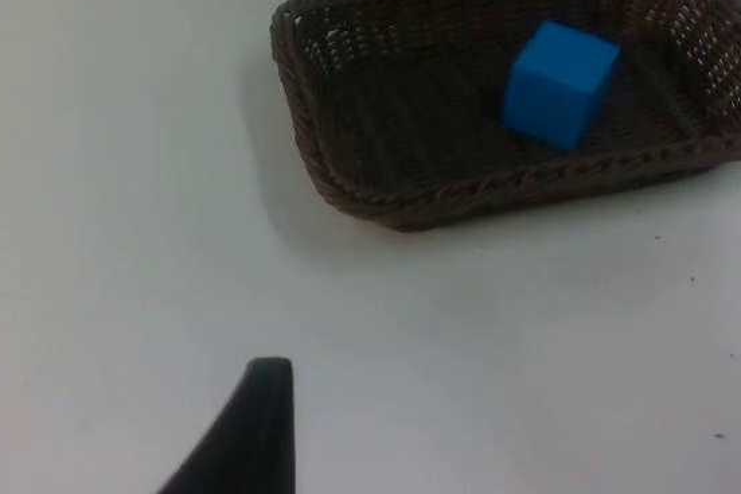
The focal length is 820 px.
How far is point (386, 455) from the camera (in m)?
0.408
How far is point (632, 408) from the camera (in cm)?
42.0
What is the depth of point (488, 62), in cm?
57.1
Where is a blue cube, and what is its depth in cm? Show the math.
Pixel: (562, 70)
Edges: (537, 137), (579, 31)
Span in the image = √((579 - 537)² + (137 - 31)²) = 114 px
Real span ≈ 6.9 cm
Depth = focal length × real span / span in the image = 820 × 6.9 / 114 = 49.6 cm
